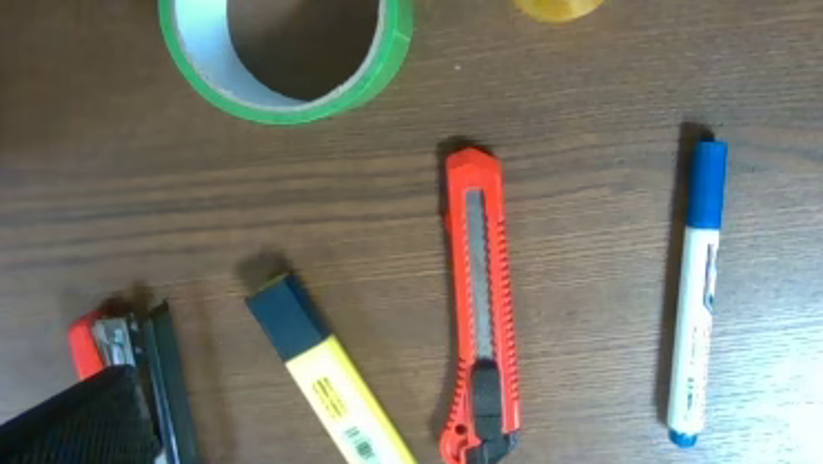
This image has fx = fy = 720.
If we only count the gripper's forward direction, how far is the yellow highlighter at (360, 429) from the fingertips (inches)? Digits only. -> 6.5
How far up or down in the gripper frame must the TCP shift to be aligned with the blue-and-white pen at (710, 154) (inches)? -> down: 2.5
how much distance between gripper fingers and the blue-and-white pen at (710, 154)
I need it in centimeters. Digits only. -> 23.6
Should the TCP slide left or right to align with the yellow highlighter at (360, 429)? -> left
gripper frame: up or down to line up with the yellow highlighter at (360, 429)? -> down
